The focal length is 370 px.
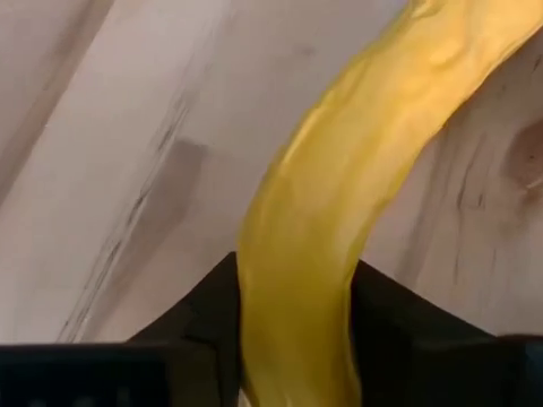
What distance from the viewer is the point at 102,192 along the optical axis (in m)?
0.117

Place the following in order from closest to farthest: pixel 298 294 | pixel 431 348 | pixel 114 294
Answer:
pixel 431 348 → pixel 298 294 → pixel 114 294

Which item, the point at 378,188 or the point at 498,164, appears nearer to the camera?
the point at 378,188

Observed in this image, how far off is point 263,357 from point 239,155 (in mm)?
65

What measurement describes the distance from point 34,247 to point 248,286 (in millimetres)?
78

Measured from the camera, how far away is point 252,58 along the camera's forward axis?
127 millimetres

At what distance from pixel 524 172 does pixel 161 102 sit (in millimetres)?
122

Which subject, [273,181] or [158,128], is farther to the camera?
[158,128]

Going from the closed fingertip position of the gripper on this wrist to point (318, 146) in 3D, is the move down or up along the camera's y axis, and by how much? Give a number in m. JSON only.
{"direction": "up", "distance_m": 0.030}

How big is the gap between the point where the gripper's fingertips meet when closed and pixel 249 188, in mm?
28

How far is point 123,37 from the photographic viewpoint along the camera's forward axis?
0.129m

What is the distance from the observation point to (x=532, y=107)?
0.411 ft

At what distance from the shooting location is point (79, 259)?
112 mm

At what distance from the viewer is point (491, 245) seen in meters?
0.116

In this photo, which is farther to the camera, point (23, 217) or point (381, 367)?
point (23, 217)

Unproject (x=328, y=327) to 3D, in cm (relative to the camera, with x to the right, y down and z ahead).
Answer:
(1.2, 2.6, 7.8)

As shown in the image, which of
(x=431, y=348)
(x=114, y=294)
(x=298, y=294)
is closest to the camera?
(x=431, y=348)

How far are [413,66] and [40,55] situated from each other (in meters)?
0.125

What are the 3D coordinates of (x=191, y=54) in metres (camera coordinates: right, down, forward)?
(-0.028, -0.053, 0.128)

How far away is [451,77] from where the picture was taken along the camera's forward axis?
0.083m

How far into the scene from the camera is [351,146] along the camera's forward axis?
0.078m

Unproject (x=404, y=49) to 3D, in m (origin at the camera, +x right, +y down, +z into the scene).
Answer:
(0.029, -0.034, 0.081)

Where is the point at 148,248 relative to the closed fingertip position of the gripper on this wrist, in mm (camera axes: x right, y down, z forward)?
(-45, -4, 3)

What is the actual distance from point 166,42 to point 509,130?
0.121 meters

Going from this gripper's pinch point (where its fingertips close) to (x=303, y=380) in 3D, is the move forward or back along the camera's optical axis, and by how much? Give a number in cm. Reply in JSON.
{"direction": "back", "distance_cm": 3.2}

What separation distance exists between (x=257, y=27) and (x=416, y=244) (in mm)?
91

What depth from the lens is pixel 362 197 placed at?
7.9 centimetres
